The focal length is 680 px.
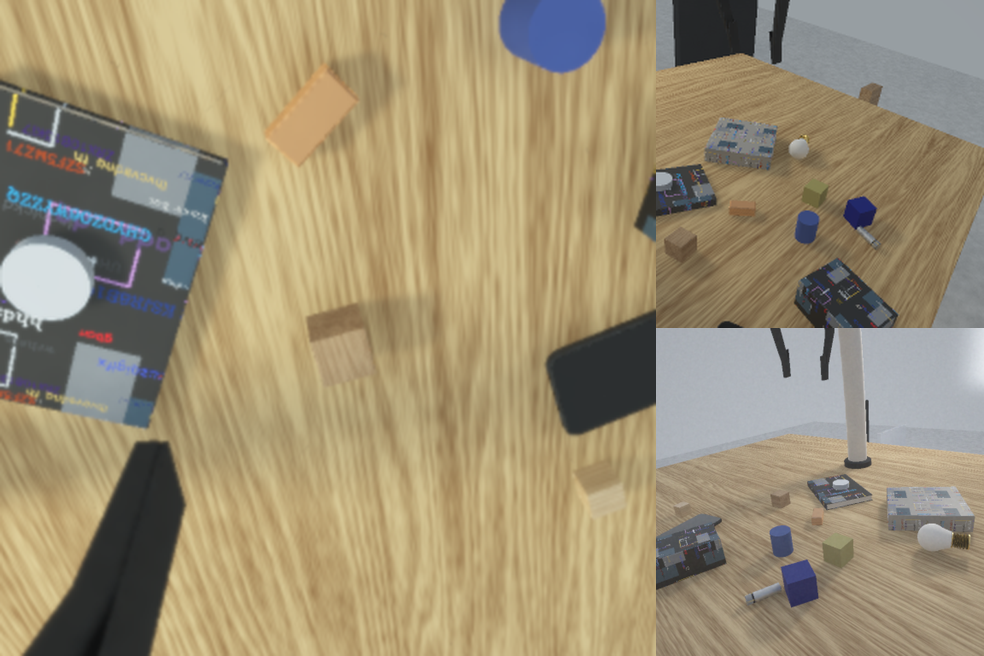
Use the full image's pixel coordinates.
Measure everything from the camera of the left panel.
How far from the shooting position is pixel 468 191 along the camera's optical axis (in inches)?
15.06

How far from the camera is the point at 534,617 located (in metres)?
0.578

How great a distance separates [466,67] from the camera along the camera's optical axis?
350 millimetres

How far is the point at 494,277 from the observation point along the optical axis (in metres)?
0.411

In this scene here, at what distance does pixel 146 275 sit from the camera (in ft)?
1.224

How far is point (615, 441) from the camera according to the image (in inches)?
19.19

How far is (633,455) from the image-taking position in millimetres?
496

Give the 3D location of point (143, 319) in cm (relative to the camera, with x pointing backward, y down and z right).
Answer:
(-38.5, -0.4, -10.1)

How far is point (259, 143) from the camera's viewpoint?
1.179 ft

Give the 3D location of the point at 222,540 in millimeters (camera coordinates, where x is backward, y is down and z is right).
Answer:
(-493, 153, -75)

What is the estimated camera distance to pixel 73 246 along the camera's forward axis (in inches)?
14.11

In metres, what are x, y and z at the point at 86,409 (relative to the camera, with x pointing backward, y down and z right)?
(-0.410, 0.048, -0.140)
